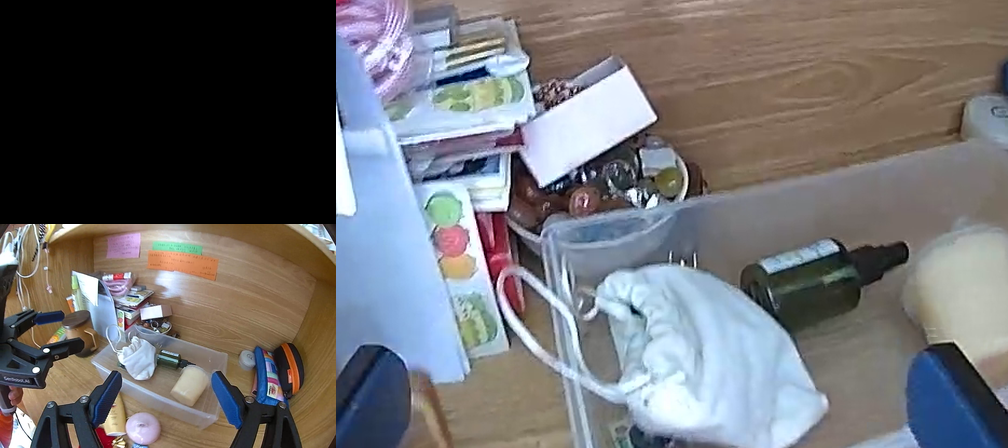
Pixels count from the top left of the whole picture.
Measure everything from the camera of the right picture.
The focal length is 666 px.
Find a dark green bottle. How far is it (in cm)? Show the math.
Pixel: (812, 277)
Edge pixels: (815, 242), (841, 314)
Apparent size = sqrt((841 - 815)^2 + (314 - 242)^2) = 77 px
Actual size: about 4.0 cm
Depth = focal length * actual size / apparent size = 666 * 4.0 / 77 = 34.6 cm
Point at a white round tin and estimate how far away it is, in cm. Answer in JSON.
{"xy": [1000, 123], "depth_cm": 46.1}
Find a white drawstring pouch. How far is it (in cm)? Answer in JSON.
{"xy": [715, 359], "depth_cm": 26.5}
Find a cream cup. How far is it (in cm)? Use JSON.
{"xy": [979, 304], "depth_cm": 27.7}
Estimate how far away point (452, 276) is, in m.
0.311
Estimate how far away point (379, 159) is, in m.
0.258
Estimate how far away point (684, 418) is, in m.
0.246
